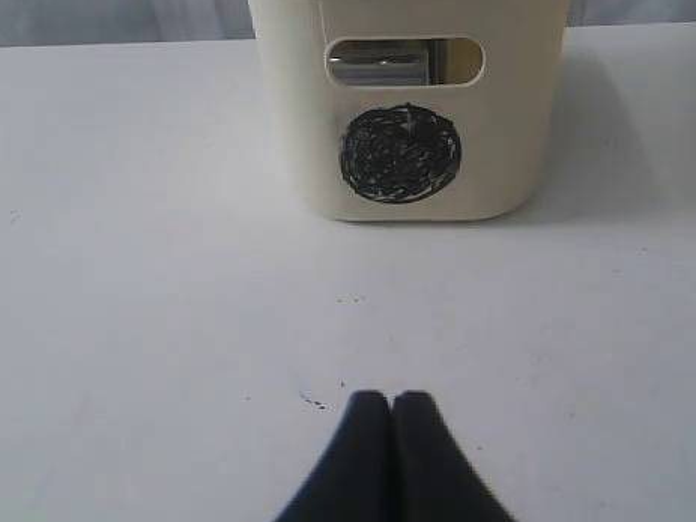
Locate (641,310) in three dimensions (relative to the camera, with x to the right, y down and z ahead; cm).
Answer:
(14.7, 2.5, 36.6)

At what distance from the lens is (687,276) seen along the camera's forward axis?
385mm

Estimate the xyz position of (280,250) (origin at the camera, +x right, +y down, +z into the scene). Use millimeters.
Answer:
(-39, -6, 429)

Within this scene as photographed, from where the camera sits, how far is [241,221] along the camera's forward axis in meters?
0.456

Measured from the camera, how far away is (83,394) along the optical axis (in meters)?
0.345

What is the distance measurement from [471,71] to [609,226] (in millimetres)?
125

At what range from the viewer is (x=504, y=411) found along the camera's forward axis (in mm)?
319

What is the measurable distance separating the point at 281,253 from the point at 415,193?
84 mm

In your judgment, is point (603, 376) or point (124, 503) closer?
point (124, 503)

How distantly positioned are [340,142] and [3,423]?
21.1 centimetres

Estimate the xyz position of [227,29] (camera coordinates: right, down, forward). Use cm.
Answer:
(-12.2, -23.6, 75.8)

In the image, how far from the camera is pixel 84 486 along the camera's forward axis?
304 millimetres

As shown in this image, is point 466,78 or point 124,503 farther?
point 466,78

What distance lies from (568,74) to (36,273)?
0.426 meters

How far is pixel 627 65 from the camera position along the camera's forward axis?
604mm

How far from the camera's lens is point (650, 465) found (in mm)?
292

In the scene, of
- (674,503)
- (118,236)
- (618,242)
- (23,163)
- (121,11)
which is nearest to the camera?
(674,503)

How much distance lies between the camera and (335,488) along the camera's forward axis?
0.284 feet

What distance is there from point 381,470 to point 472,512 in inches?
0.54

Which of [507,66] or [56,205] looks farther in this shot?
[56,205]

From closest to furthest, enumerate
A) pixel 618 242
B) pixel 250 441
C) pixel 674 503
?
1. pixel 674 503
2. pixel 250 441
3. pixel 618 242

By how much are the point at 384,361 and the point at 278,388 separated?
0.050 m

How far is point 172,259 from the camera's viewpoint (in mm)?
428
